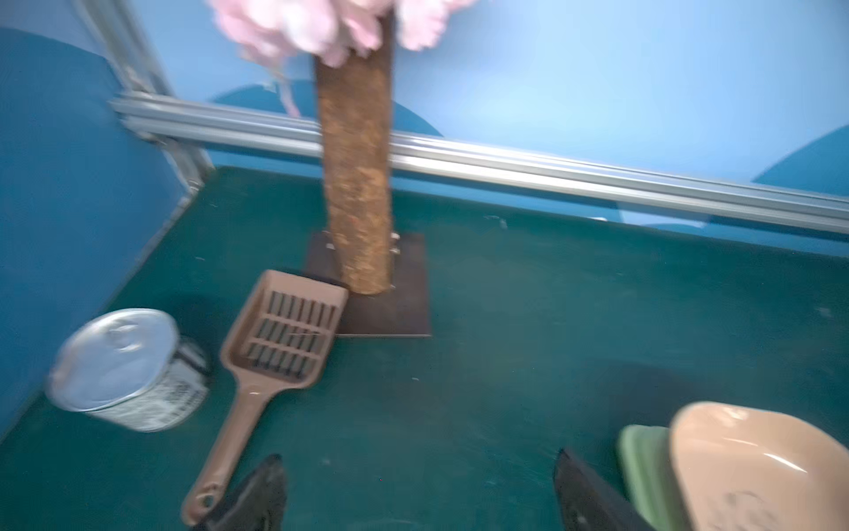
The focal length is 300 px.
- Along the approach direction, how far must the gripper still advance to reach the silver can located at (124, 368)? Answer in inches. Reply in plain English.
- About 4.0 inches, forward only.
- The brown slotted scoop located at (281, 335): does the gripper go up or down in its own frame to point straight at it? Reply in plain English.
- The gripper should go down.
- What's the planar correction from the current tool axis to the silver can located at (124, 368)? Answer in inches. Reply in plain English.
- Move 8.2 inches left and 2.2 inches down.
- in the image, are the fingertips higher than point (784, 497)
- Yes.
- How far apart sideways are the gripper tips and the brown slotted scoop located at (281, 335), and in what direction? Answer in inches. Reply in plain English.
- Just about 5.2 inches left.
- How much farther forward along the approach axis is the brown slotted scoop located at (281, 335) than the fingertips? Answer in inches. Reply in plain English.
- 6.7 inches more.
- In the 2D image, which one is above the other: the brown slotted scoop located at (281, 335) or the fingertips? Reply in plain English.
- The brown slotted scoop located at (281, 335) appears above the fingertips in the 2D image.
